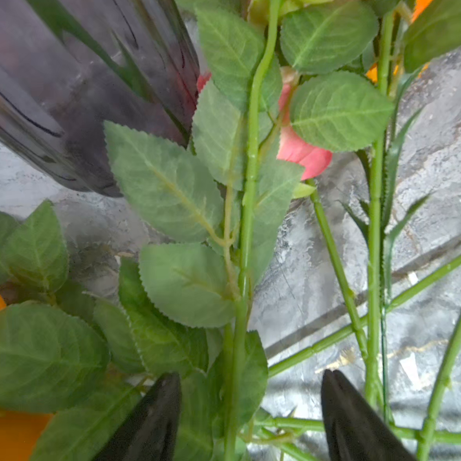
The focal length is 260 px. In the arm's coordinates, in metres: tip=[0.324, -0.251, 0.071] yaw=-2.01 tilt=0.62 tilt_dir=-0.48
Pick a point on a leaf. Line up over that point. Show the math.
Leaf: at (38, 353)
Spot straight below the gripper: (248, 354)
Offset right in the image ≈ -0.086 m
Offset up in the image ≈ 0.006 m
Image right, in the arm's axes = (cos(yaw), sin(yaw)) = (cos(-2.01), sin(-2.01)) = (-0.425, -0.905)
Image up, in the arm's axes = (-sin(yaw), cos(yaw)) = (0.905, -0.425)
Move = offset right × image right + offset up × image up = -0.086 × (-0.425, -0.905) + 0.006 × (0.905, -0.425) = (0.042, 0.075) m
New position = tip + move = (0.324, -0.251) + (0.042, 0.075) = (0.366, -0.176) m
Length of the move = √(0.042² + 0.075²) = 0.086 m
Lined up to begin with (within 0.02 m)? 0.086 ≥ 0.02, so no
